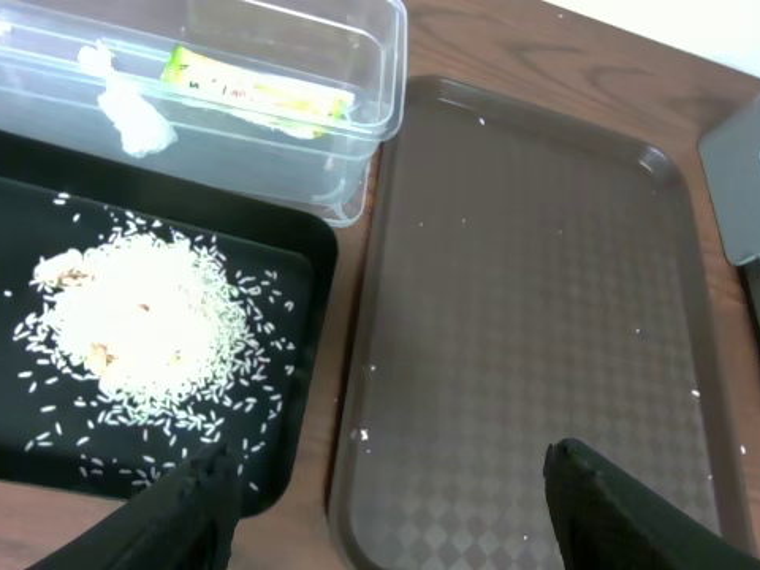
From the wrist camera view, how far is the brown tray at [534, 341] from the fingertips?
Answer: Roughly 12.5 in.
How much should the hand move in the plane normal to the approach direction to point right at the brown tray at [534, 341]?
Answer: Right: 4.4 in; down: 5.4 in.
